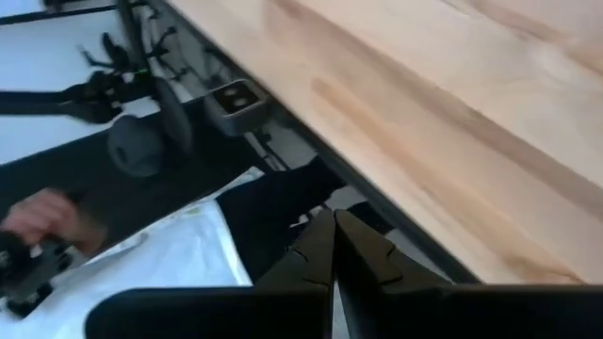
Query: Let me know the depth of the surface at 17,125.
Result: approx. 2.043 meters
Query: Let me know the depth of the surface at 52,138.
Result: approx. 2.087 meters
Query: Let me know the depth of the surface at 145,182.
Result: approx. 2.000 meters
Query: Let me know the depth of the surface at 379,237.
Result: approx. 0.082 meters
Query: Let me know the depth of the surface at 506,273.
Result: approx. 0.177 meters
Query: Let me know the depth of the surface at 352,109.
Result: approx. 0.218 meters
